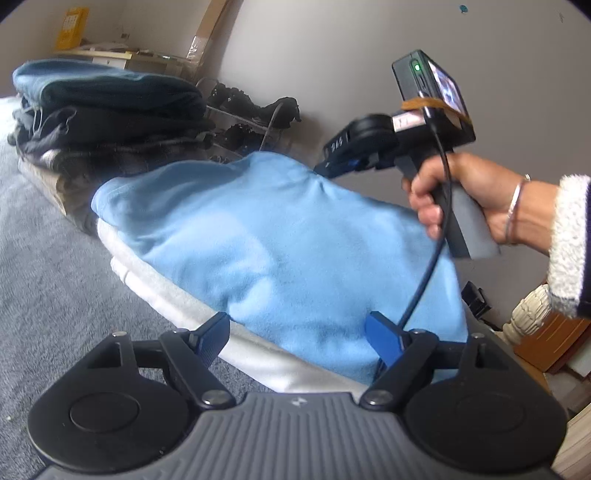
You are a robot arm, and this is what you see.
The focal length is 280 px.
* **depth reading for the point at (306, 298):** 157 mm
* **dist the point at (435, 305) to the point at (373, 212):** 132 mm
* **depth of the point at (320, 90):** 1205 mm
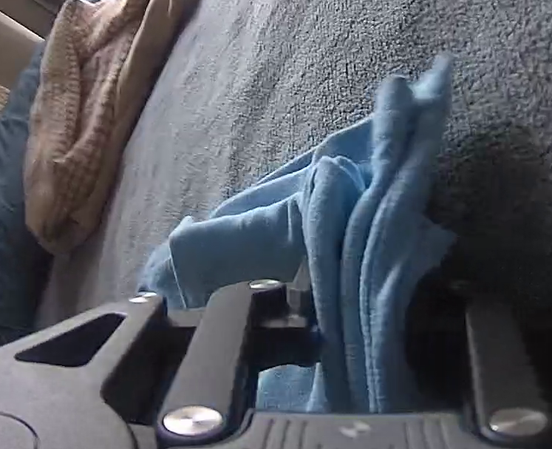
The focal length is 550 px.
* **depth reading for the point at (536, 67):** 119 mm
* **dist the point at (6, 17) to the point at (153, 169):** 1721 mm
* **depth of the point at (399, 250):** 101 mm
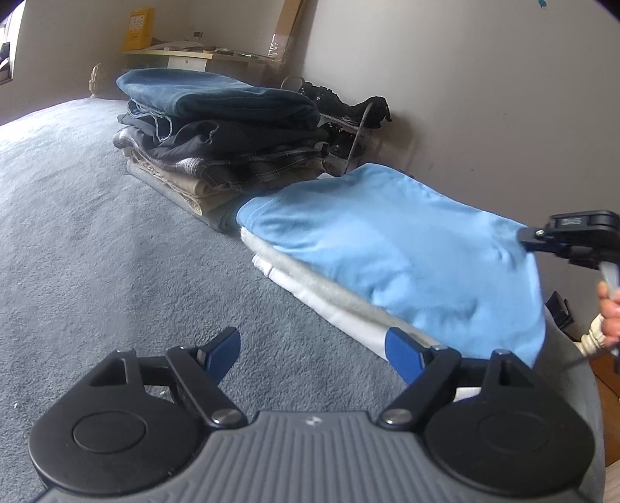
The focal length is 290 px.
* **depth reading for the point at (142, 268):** 246 mm
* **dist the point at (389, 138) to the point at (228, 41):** 1142 mm
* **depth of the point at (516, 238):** 286 mm
